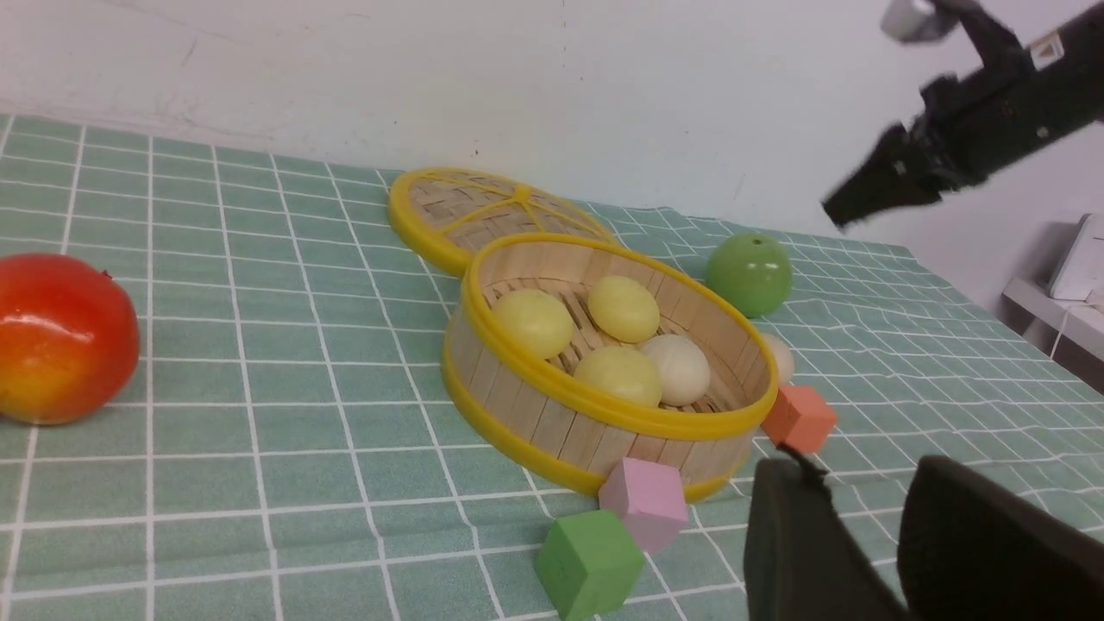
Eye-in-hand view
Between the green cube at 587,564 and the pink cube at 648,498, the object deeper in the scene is the pink cube.
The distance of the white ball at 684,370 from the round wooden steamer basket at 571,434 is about 0.114 m.
